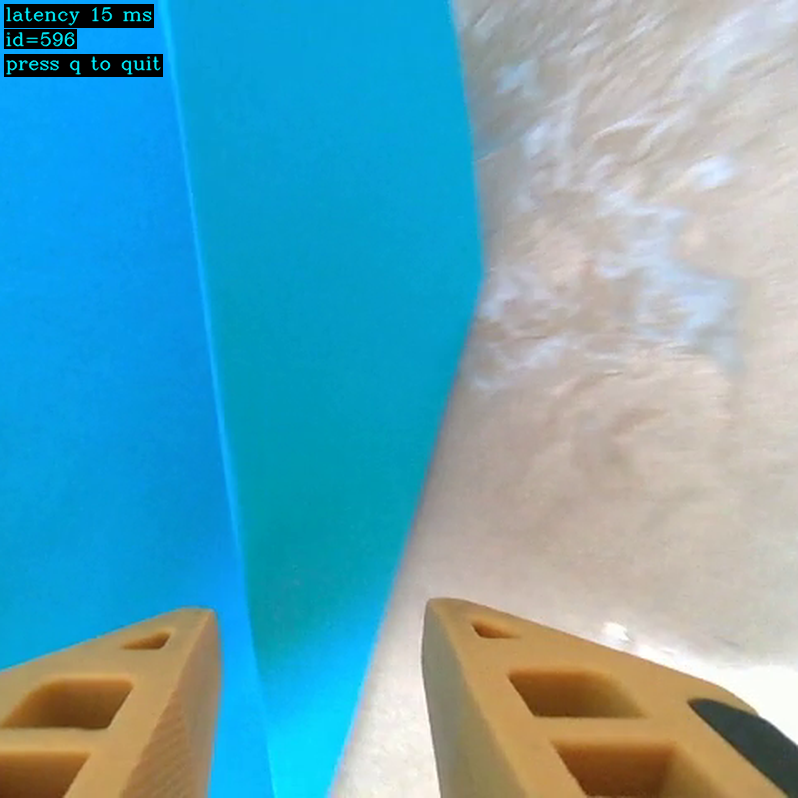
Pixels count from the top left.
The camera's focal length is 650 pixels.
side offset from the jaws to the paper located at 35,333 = 59 millimetres to the left.
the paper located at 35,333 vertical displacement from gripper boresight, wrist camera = 24 millimetres up.
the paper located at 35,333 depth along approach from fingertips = 59 millimetres.
